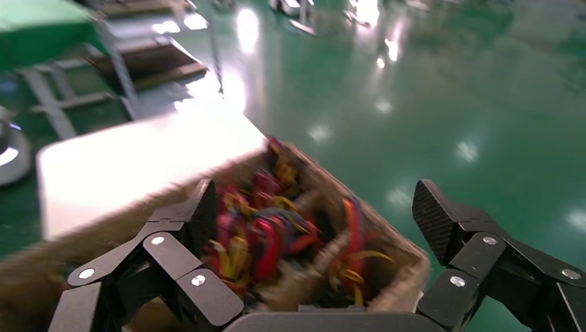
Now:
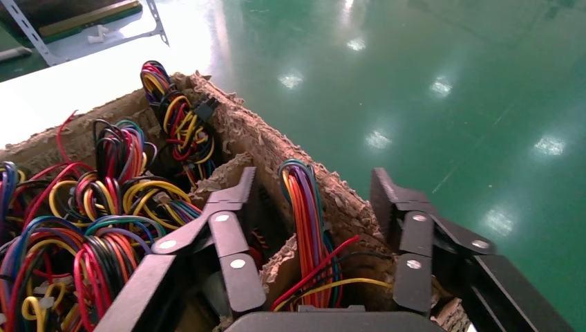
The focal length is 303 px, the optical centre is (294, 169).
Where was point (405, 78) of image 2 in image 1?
[427, 139]
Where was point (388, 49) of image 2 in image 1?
[411, 112]
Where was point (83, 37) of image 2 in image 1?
[161, 90]
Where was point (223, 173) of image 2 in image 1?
[307, 200]
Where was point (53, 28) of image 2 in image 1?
[139, 82]
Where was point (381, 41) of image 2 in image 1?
[406, 104]
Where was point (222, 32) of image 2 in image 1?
[265, 89]
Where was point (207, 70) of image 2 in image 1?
[250, 120]
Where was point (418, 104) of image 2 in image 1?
[437, 163]
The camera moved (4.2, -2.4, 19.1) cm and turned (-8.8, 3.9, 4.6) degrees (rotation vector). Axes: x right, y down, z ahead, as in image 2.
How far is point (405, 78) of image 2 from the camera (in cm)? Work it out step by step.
Match in image 1: (427, 139)
Lens distortion: small
Without the rotation = (427, 139) rotated by (8.8, -3.9, -4.6) degrees = (402, 82)
Shift in y = 82 - 78 = 4 px, too small to triangulate
Depth by eye ≈ 183.7 cm
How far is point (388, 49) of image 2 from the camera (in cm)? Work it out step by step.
Match in image 1: (411, 112)
Lens distortion: small
Without the rotation = (411, 112) rotated by (8.8, -3.9, -4.6) degrees = (386, 55)
Shift in y = 55 - 49 = 6 px, too small to triangulate
Depth by eye ≈ 204.4 cm
